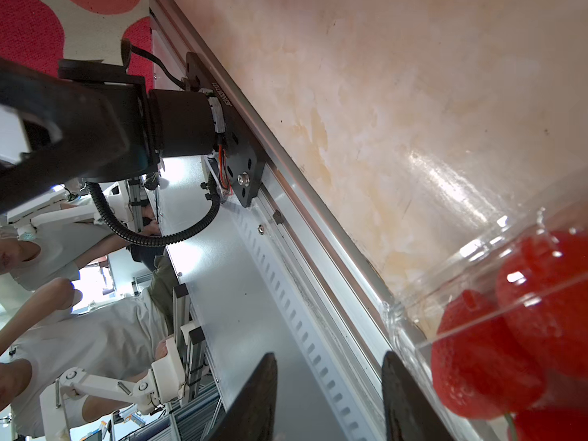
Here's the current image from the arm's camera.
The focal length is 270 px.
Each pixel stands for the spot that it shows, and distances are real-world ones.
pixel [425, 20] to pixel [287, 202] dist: 15.0 cm.
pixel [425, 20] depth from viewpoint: 11.1 cm.
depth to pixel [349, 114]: 15.6 cm.
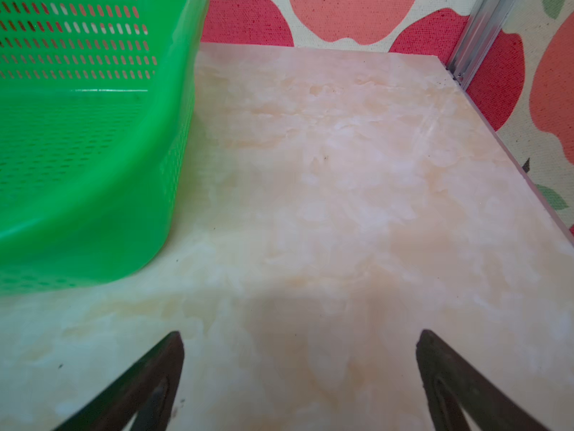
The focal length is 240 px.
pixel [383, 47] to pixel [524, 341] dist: 38.4 cm.
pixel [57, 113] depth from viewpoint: 23.6 cm.
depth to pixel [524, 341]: 14.6 cm.
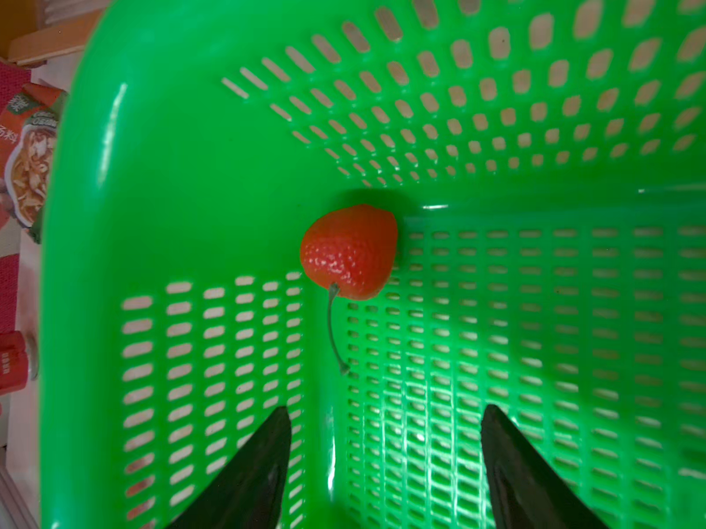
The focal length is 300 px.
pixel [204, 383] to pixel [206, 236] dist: 5.5 cm.
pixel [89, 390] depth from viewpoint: 10.0 cm.
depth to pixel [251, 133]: 9.5 cm.
